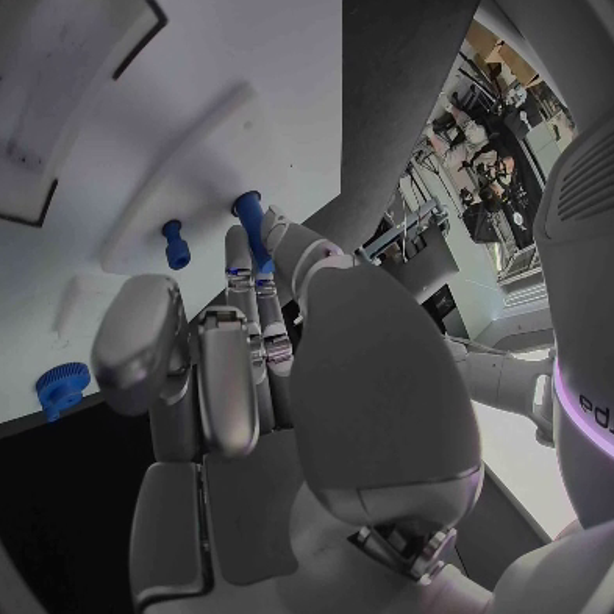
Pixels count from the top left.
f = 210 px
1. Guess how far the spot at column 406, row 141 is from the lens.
21 cm
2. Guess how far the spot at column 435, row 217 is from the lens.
136 cm
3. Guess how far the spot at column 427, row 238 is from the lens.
129 cm
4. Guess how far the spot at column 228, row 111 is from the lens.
8 cm
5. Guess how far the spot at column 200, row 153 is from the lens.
8 cm
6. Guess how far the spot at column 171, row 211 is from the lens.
9 cm
